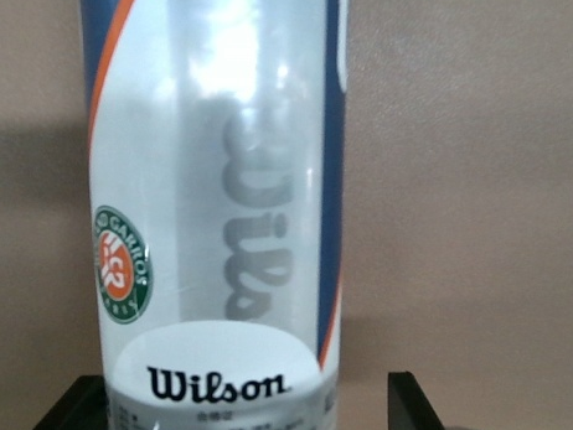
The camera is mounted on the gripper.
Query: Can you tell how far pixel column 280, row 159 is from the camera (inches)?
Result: 4.3 in
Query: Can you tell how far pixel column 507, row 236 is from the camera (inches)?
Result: 7.8 in
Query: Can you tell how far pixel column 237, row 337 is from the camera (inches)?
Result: 4.5 in
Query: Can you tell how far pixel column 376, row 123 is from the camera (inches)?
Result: 7.2 in
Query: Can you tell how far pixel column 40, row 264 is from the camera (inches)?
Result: 7.1 in
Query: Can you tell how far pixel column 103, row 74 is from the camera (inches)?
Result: 4.1 in
